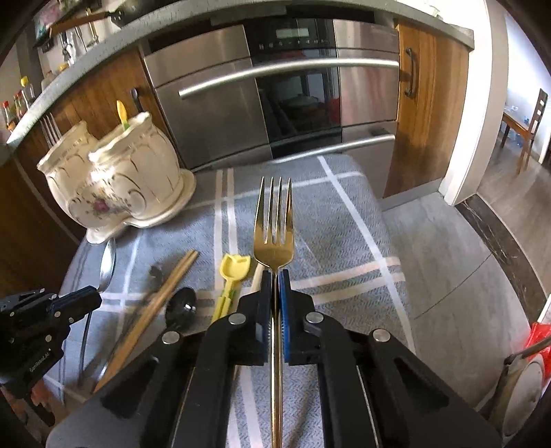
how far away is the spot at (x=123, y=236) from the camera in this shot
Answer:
roughly 23.5 cm
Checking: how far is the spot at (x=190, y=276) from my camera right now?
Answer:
roughly 18.1 cm
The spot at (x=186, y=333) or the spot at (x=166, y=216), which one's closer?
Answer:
the spot at (x=186, y=333)
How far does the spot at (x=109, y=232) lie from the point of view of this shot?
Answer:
roughly 21.0 cm
